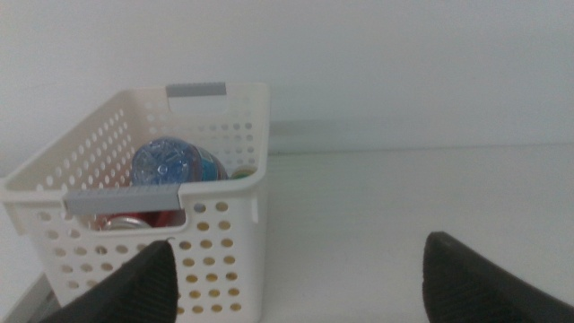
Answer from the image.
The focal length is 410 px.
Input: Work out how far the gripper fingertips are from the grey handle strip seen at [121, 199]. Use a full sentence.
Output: The straight-line distance between the gripper tips and the grey handle strip seen at [121, 199] is 17.2 cm.
